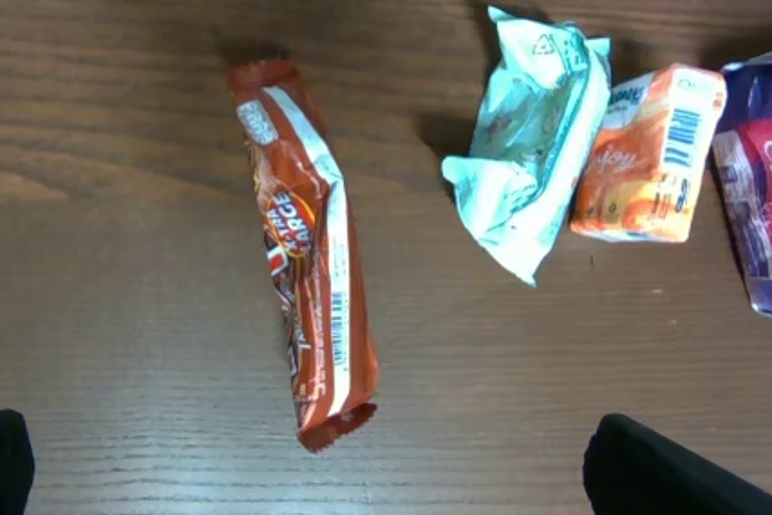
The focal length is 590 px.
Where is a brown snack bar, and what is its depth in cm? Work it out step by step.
Location: (310, 306)
Opposite edges: (269, 45), (346, 432)
Apparent size = √((346 − 269)² + (432 − 45)²) = 395 px
Real size ≈ 18.3 cm
Depth = focal length × real size / apparent size = 590 × 18.3 / 395 = 27.3 cm
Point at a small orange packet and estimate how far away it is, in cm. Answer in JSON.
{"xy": [648, 154], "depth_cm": 24.9}
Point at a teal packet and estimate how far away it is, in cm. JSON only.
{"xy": [528, 143], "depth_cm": 25.3}
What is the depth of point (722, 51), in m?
0.306
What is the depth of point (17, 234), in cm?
27.0
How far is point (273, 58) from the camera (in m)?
0.284
